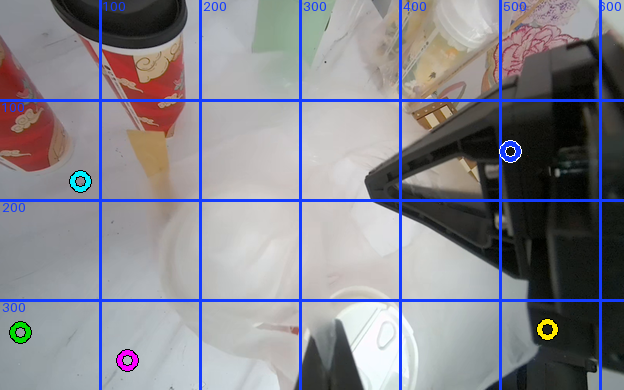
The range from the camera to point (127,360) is 276 mm.
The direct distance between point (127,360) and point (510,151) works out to 355 mm.
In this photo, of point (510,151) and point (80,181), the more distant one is point (80,181).
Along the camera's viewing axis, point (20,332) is 261 mm out.
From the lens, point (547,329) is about 76 mm away.
